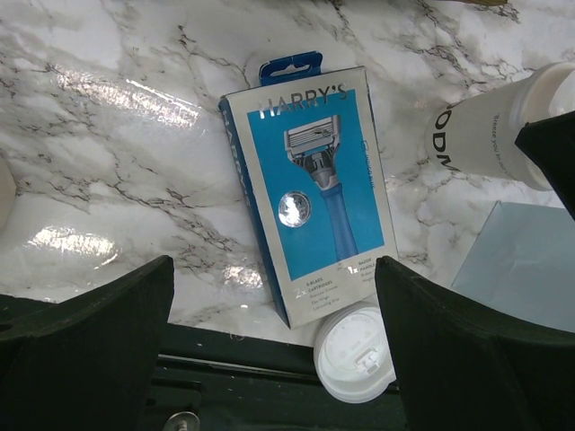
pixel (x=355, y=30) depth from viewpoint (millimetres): 301
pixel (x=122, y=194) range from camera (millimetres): 259
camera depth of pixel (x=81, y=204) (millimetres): 251
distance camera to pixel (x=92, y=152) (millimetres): 249
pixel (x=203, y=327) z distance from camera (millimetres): 295
